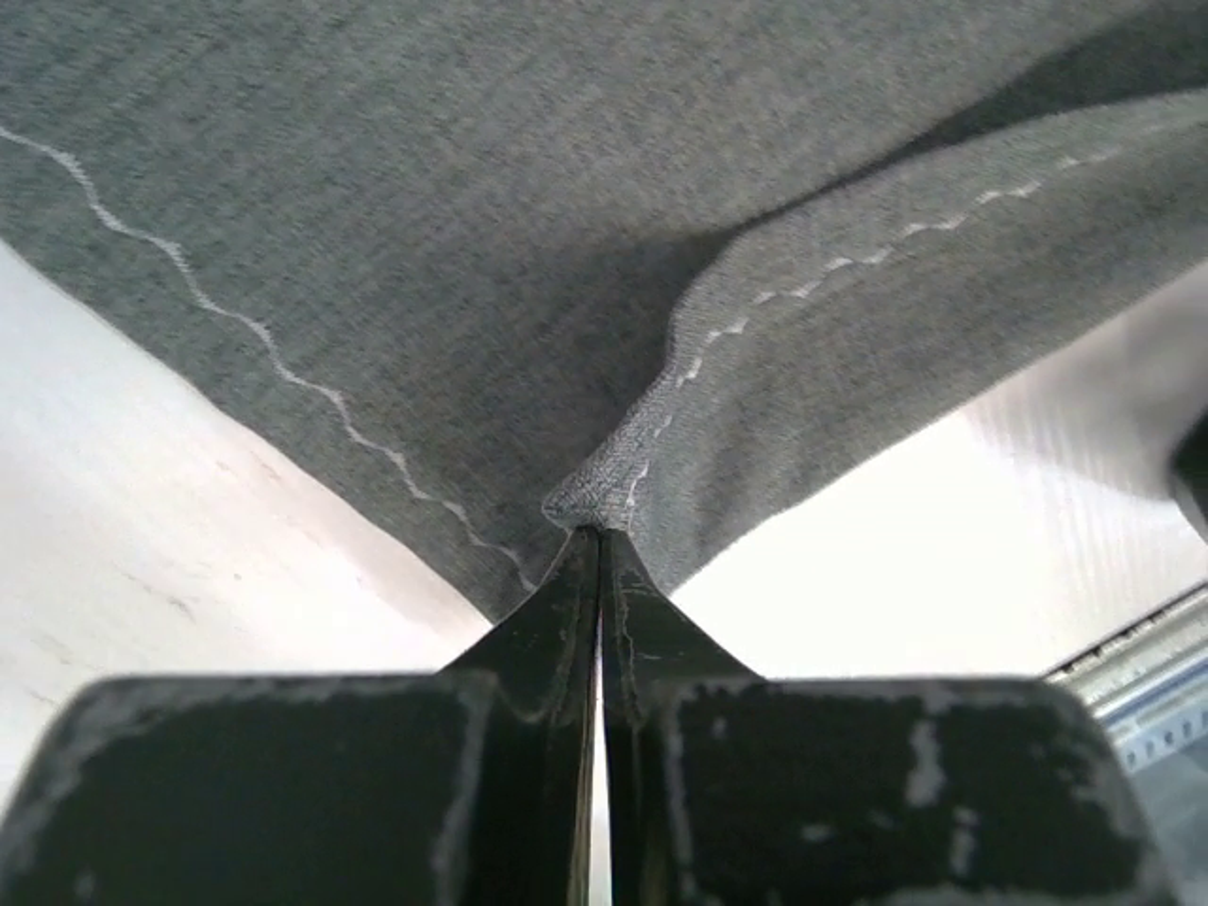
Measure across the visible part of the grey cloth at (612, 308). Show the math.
Physical span ≈ 26.8 cm
Endpoints: (97, 308), (1118, 308)
Apparent span = 1118 - 97 = 1021 px
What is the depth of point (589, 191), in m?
0.170
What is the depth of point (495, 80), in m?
0.153
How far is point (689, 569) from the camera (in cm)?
23.1
